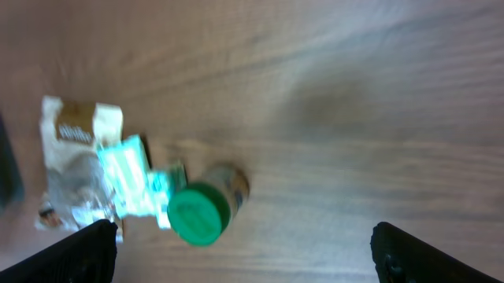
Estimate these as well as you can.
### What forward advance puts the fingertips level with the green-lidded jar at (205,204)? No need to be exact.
14 centimeters

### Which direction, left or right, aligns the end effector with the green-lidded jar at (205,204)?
Left

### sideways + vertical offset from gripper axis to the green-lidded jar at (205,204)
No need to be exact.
5 centimeters to the left, 10 centimeters down

